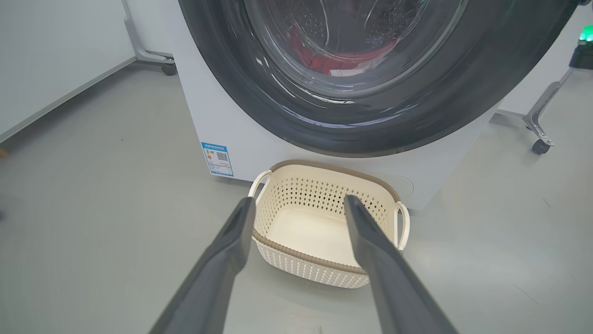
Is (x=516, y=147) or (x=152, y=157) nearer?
(x=152, y=157)

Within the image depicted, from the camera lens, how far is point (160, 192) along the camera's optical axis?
61.7cm

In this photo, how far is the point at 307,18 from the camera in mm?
397

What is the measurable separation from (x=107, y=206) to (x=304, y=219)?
0.51 m

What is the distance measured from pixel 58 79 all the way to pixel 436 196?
4.410 feet

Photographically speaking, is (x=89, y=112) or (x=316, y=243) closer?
(x=316, y=243)

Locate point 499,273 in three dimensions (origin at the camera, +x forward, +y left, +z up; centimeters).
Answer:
(52.2, -48.4, -22.7)

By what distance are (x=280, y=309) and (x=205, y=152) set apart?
40.9cm

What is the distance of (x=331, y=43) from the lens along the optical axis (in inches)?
16.41

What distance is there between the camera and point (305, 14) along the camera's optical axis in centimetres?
39.2

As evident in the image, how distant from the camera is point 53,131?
764 millimetres

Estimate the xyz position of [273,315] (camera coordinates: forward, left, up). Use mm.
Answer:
(431, 45, -261)

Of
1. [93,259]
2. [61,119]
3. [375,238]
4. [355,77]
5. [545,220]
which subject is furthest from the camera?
[61,119]

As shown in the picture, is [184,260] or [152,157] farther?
[152,157]

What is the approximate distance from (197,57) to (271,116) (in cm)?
17.6

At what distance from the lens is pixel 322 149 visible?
442 mm

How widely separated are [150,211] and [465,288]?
2.525ft

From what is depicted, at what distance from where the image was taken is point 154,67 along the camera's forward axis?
114.6 cm

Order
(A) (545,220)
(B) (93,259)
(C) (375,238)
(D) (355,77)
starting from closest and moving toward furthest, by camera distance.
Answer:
(C) (375,238), (D) (355,77), (B) (93,259), (A) (545,220)

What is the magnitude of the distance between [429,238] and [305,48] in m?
0.53

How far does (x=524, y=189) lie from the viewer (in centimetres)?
73.8

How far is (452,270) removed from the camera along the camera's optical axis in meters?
0.52

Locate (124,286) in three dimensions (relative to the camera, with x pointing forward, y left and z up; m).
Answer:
(0.443, 0.346, -0.217)
